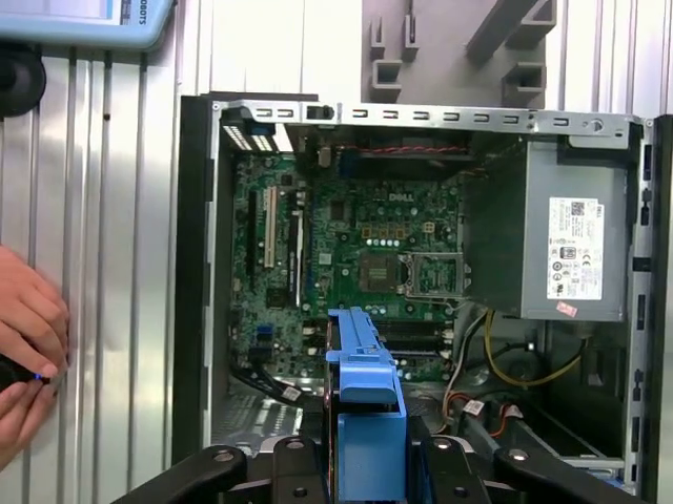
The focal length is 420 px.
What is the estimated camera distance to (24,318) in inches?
16.61

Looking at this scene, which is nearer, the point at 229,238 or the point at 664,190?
the point at 664,190

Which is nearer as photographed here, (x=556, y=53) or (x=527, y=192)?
(x=527, y=192)

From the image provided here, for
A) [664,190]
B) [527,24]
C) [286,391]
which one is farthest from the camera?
[527,24]

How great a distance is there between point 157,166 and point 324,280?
231mm

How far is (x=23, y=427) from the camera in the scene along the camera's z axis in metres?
0.43

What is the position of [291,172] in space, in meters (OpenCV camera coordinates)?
(-0.046, -0.092, 0.455)

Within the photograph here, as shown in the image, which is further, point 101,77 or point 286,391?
point 101,77

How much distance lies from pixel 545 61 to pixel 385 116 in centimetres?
28.9

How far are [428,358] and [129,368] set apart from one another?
33.8 cm

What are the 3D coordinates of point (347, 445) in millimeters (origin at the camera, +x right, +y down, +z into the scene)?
(4, 58, 128)

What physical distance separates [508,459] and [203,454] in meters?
0.08

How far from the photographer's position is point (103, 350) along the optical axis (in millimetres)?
473

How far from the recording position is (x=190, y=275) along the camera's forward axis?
29.9cm

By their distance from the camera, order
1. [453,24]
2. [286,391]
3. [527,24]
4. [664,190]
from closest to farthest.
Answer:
1. [664,190]
2. [286,391]
3. [527,24]
4. [453,24]

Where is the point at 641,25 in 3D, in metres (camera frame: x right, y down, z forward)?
(0.355, -0.267, 0.477)

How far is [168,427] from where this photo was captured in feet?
1.56

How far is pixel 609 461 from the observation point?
1.022ft

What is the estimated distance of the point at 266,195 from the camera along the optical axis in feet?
1.49

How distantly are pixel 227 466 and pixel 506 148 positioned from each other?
1.087 ft

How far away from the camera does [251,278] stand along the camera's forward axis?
449 millimetres

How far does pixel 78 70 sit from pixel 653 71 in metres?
0.66

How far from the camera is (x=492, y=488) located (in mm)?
105
